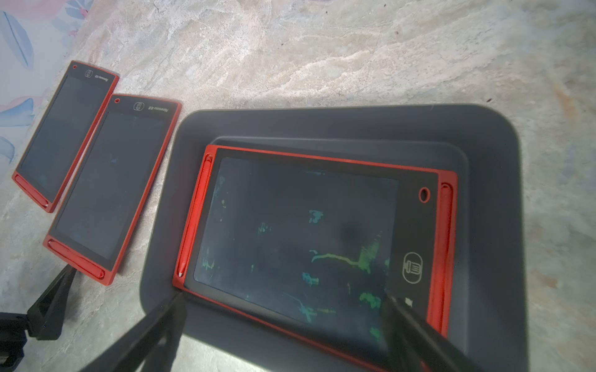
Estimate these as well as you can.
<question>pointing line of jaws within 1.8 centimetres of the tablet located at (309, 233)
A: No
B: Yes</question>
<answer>A</answer>
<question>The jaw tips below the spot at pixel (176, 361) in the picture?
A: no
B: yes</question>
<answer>A</answer>
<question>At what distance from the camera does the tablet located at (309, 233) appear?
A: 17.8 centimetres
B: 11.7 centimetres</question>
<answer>A</answer>
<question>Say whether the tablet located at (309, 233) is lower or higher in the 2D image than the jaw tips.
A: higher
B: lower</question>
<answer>A</answer>
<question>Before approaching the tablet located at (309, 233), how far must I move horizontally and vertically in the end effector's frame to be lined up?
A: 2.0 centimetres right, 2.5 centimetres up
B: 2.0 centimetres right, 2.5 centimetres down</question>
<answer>B</answer>
